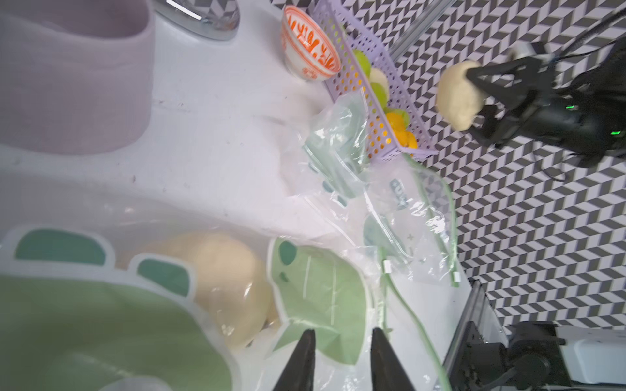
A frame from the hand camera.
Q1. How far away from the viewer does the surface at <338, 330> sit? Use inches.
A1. 6.2 in

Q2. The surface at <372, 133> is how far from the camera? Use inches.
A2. 15.4 in

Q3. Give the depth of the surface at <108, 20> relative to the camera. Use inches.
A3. 5.9 in

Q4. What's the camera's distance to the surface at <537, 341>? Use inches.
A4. 13.0 in

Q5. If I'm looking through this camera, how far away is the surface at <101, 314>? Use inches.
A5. 3.3 in

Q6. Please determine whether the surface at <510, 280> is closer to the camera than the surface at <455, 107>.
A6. No

